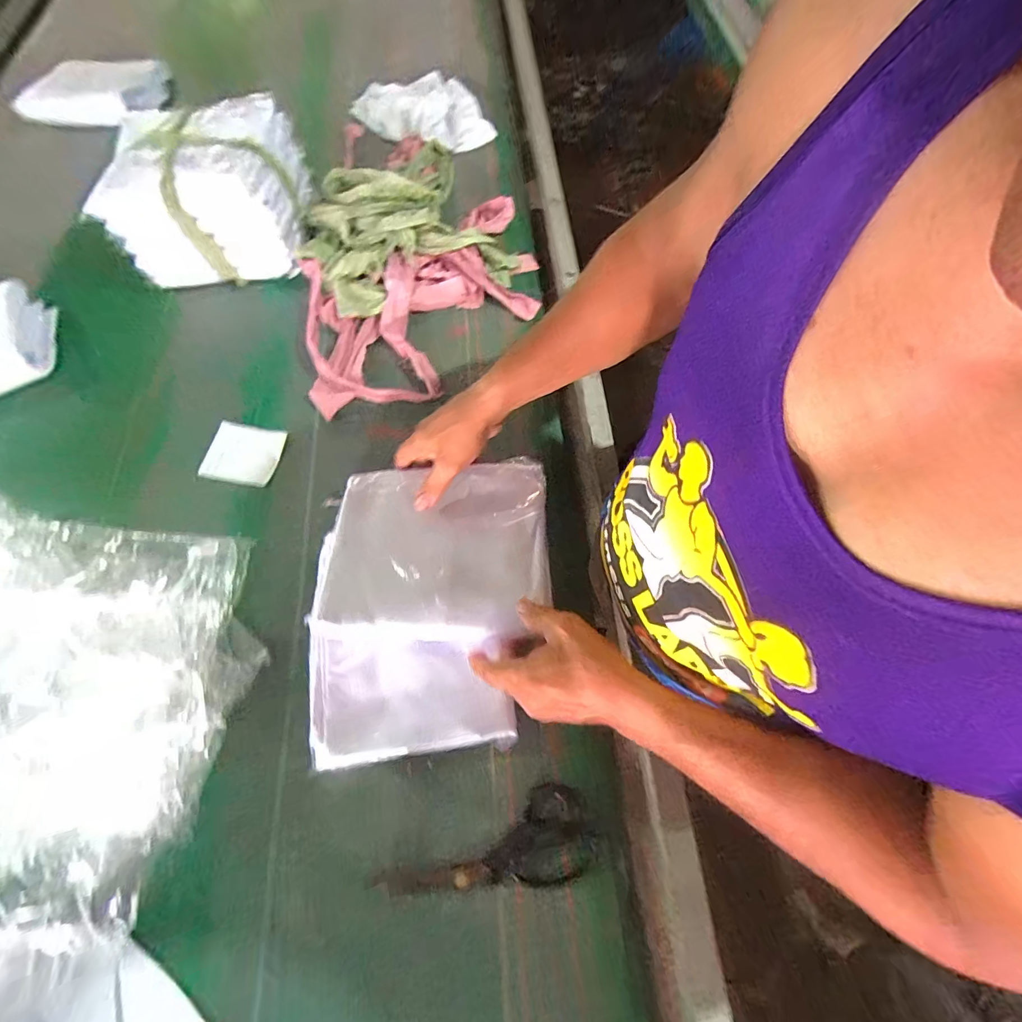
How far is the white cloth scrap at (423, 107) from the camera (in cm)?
89.0
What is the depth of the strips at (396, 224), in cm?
70.2
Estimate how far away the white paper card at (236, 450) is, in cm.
60.2
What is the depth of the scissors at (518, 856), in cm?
41.1
